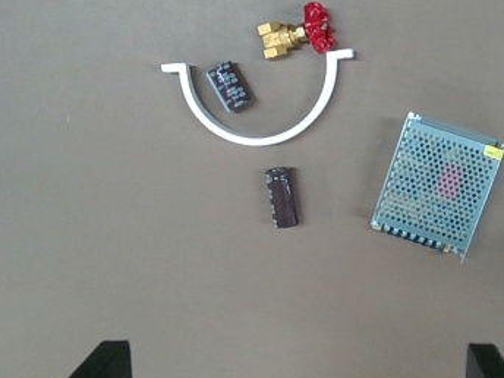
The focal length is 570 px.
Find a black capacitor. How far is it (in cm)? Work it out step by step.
Location: (279, 183)
Edge pixels: (278, 167), (285, 228)
Size in pixels = √((285 − 278)² + (228 − 167)²) = 61 px
Real size ≈ 6.6 cm
Depth = focal length × real size ÷ size in pixels = 570 × 6.6 ÷ 61 = 61.7 cm
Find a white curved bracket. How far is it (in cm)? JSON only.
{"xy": [334, 57], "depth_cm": 57.2}
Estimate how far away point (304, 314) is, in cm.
64.0
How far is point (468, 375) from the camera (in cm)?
15.2
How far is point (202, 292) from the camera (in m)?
0.644
